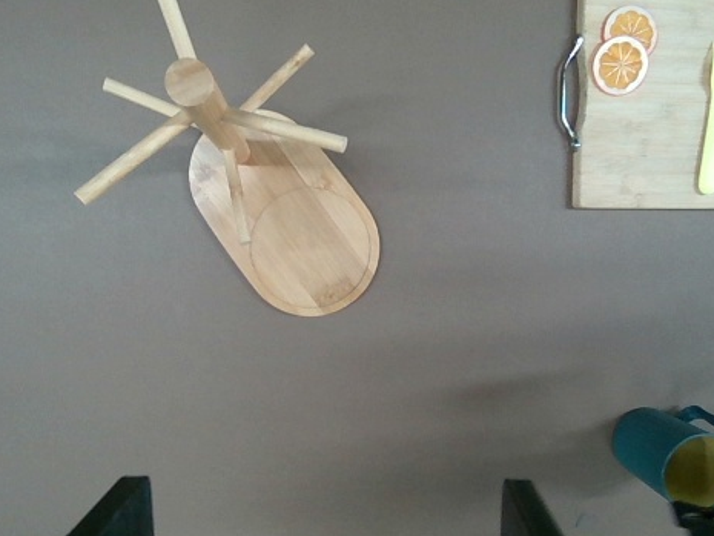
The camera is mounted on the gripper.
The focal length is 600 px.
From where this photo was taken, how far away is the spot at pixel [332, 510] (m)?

0.627

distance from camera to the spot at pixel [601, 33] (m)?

0.606

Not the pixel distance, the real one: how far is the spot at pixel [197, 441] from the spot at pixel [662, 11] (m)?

0.651

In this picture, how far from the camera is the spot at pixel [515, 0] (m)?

0.611

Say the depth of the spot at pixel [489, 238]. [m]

0.626

